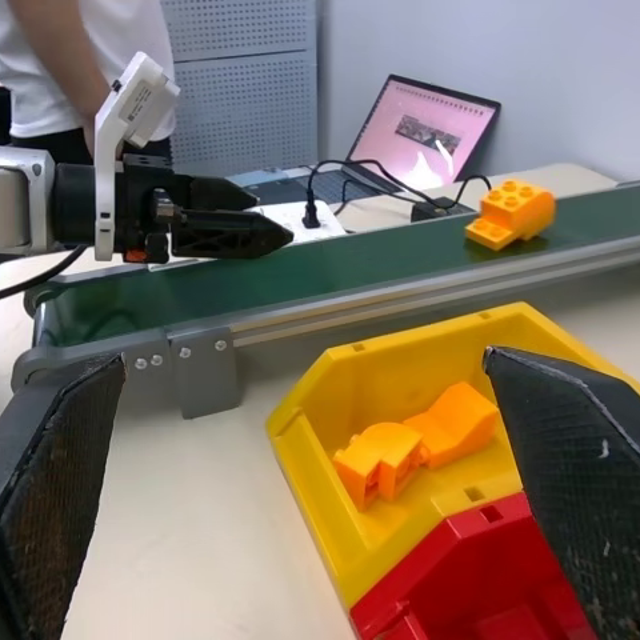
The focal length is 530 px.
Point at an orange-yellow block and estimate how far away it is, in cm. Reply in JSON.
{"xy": [519, 210], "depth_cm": 39.3}
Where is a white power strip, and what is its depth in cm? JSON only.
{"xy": [288, 214], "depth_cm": 63.9}
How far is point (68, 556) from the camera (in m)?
0.073
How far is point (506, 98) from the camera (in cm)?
90.6
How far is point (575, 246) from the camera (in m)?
0.410
